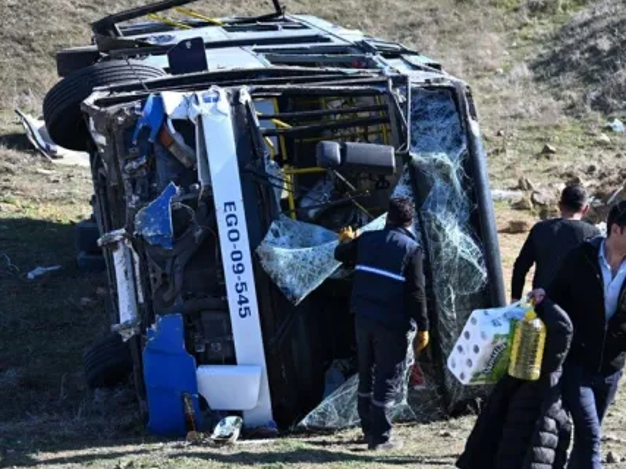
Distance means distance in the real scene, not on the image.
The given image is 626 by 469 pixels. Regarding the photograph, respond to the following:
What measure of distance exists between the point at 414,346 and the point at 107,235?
2.44m

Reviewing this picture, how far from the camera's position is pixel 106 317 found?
26390mm

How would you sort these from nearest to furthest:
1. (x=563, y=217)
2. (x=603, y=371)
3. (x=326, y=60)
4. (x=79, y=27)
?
1. (x=603, y=371)
2. (x=563, y=217)
3. (x=326, y=60)
4. (x=79, y=27)

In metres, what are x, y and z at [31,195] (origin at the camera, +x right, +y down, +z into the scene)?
(-3.08, -0.43, 34.83)

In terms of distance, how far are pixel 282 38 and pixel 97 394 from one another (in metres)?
5.45

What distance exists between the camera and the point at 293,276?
1893cm

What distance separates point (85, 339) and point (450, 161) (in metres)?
6.58

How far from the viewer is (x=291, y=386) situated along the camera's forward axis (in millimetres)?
19412

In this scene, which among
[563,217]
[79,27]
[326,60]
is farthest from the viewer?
[79,27]

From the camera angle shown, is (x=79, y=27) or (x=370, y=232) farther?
(x=79, y=27)

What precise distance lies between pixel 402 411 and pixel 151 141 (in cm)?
227

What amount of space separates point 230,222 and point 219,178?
10.7 inches

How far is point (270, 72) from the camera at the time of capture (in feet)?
69.3

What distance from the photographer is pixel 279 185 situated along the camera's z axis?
1933cm

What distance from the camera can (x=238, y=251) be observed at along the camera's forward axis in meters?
19.0

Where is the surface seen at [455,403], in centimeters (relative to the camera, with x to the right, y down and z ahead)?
(88, 104, 1960)

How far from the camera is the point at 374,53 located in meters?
24.1

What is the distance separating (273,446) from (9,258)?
12048mm

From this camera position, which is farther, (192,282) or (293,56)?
(293,56)

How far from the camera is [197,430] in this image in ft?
63.3

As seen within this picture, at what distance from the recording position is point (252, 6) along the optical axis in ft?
175

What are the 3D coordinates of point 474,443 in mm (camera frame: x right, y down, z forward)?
(722, 935, 14226)

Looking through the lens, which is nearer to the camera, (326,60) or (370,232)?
(370,232)
